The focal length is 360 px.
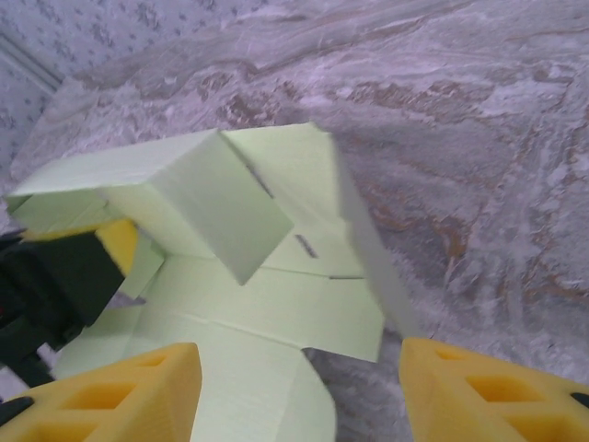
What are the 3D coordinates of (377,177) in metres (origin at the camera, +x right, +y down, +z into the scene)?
(0.066, -0.035, 0.287)

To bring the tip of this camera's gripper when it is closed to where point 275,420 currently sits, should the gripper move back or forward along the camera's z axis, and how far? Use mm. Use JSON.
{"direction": "forward", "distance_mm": 89}

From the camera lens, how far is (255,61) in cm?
44.2

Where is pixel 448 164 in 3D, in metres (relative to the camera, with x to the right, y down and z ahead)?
(0.113, -0.042, 0.266)

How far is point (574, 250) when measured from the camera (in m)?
0.206

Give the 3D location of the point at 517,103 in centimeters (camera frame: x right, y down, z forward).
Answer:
(16.5, -8.7, 26.4)

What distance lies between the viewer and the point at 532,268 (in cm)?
21.1

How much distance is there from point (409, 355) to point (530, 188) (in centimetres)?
20.0

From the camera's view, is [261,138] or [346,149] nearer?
[261,138]

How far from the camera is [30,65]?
0.702 metres

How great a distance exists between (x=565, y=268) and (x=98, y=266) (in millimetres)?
274

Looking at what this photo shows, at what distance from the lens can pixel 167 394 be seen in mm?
73

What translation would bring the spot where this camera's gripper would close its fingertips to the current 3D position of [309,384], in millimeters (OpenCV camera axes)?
(6, 48, 90)

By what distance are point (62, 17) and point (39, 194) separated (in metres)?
0.610

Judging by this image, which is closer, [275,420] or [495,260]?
[275,420]

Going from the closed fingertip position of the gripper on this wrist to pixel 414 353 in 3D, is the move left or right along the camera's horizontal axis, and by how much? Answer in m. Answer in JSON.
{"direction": "right", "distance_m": 0.027}

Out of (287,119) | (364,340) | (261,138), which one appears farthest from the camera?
(287,119)

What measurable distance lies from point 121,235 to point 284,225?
13.8cm

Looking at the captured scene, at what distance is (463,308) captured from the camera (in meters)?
0.217

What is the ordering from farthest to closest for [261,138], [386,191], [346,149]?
[346,149] > [386,191] > [261,138]

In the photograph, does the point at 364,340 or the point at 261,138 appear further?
the point at 364,340

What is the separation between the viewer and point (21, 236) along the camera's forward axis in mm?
208

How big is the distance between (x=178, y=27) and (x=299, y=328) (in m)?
0.568

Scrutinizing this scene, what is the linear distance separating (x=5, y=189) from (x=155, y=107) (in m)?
0.319

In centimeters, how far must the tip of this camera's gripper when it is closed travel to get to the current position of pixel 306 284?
11.9

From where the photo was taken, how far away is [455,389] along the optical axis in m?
0.065

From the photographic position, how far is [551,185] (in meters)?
0.227
